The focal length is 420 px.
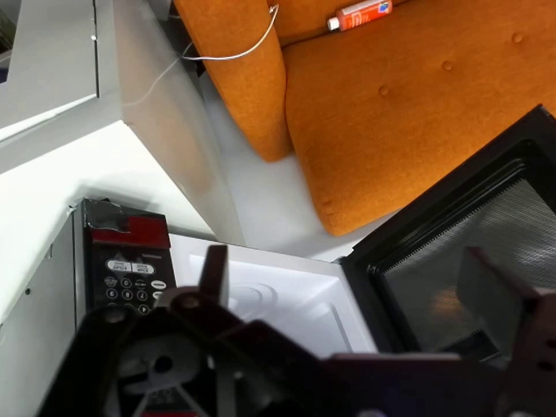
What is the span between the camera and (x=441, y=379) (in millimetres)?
91

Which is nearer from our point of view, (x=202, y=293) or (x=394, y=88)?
(x=202, y=293)

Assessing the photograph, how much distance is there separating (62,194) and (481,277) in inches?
17.12

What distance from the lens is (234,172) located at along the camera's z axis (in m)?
1.304

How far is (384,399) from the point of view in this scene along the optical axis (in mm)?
77

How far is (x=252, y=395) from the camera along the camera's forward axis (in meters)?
0.092

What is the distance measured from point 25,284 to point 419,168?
87.9 centimetres

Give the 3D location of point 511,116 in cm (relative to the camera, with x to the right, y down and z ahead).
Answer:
(56.1, -22.1, 103.7)

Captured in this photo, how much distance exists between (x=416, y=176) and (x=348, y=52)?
0.384 metres

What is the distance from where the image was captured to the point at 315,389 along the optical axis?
0.077m

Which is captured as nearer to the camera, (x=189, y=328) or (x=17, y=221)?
(x=189, y=328)

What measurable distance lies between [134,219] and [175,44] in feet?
2.246

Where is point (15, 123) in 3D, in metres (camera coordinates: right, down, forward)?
(-0.282, -0.091, 0.452)

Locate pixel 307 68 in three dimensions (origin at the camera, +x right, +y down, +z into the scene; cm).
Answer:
(8.0, -38.3, 116.8)

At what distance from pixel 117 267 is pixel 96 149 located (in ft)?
0.397

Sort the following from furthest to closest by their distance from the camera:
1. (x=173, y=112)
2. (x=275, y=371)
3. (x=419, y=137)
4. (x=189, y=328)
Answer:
1. (x=419, y=137)
2. (x=173, y=112)
3. (x=189, y=328)
4. (x=275, y=371)

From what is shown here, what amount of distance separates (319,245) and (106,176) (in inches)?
32.88

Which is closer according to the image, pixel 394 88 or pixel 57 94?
pixel 57 94

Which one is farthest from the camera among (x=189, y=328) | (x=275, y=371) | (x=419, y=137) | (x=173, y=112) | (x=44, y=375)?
(x=419, y=137)

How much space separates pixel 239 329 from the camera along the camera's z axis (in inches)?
3.81

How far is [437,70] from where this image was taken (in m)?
1.087

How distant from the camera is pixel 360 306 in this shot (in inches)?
28.04

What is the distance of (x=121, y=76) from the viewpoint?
1.531 feet
